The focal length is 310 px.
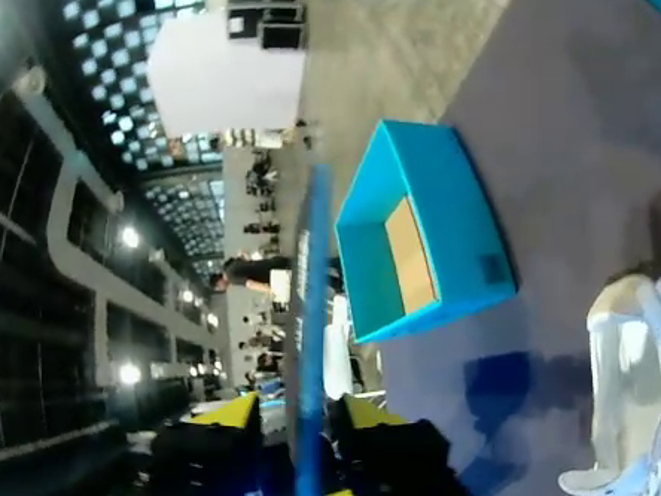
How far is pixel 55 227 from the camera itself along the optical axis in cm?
411.5

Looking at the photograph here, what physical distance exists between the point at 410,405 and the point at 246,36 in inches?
228.03

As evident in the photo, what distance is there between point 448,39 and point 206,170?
681.4 centimetres

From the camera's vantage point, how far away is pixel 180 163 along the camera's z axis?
688.2 centimetres

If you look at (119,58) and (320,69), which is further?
(119,58)

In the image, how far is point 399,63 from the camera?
2.03 meters

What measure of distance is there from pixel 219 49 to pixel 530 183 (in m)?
5.83

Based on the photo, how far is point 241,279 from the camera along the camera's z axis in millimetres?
3297

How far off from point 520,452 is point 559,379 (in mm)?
143

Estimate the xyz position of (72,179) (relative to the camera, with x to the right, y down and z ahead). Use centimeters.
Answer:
(-505.6, -154.6, 458.0)

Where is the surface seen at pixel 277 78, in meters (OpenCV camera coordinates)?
(-0.906, -3.206, 5.210)

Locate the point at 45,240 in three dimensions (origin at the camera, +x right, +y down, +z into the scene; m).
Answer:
(-4.973, -0.298, 3.827)

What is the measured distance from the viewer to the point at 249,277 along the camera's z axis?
3.29 meters

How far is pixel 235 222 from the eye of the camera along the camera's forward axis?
24.746 feet

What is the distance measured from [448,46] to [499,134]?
1534mm

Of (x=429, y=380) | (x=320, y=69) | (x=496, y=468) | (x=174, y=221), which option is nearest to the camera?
(x=496, y=468)

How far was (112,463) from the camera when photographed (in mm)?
4128

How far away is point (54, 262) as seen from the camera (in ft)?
13.13

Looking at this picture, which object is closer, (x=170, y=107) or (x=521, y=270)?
(x=521, y=270)

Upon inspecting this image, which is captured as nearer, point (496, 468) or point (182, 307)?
point (496, 468)

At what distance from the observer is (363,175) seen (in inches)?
23.36

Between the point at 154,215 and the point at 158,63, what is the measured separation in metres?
4.17

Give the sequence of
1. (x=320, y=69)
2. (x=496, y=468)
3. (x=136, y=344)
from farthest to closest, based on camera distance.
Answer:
(x=136, y=344) → (x=320, y=69) → (x=496, y=468)
